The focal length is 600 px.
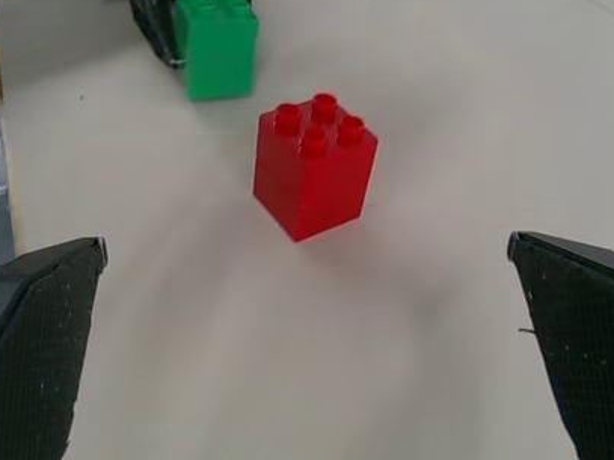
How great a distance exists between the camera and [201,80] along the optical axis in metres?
0.279

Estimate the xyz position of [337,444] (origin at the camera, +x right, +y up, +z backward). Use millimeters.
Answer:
(8, -60, -170)

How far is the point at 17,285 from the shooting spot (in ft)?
0.244

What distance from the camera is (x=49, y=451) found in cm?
7.7

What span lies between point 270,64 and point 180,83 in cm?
5.2

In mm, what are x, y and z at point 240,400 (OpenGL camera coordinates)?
(-20, -50, -177)

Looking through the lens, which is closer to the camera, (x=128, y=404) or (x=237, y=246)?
(x=128, y=404)

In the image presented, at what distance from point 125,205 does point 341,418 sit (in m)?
0.118

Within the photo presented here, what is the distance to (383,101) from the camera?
300 millimetres

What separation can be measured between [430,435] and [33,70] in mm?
255

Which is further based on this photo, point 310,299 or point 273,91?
point 273,91

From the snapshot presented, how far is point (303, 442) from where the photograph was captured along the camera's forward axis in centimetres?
17.0

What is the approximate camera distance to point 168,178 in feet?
0.807

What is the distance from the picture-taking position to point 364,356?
0.193 metres

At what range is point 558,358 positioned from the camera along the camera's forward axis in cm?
9.2

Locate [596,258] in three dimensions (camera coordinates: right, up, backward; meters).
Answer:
(0.041, -0.004, -0.085)

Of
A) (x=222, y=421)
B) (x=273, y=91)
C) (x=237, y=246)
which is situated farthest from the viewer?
(x=273, y=91)

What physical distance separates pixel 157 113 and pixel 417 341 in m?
0.162

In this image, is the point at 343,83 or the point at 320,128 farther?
the point at 343,83

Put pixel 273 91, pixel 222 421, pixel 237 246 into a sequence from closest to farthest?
pixel 222 421 → pixel 237 246 → pixel 273 91

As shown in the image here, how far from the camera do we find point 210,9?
0.264m

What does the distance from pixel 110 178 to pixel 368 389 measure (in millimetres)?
136

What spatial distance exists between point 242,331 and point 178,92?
147 mm
